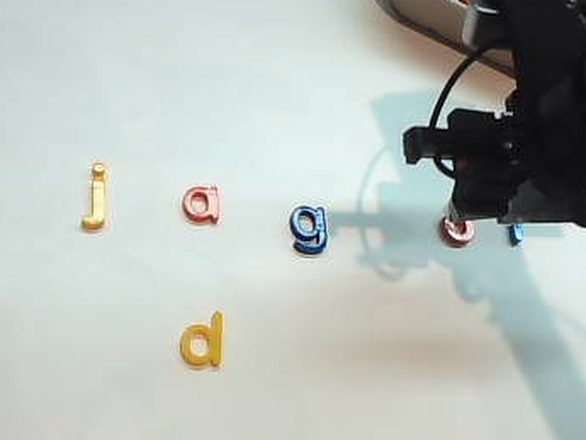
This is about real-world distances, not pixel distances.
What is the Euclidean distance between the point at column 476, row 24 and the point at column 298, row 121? Between the point at column 476, row 24 and the point at column 298, row 121, the distance is 155 mm.
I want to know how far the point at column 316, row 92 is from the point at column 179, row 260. The vector from the point at column 316, row 92 to the point at column 179, row 260 has a length of 166 mm.
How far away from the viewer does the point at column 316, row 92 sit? The distance between the lens and the point at column 316, row 92 is 556 mm.
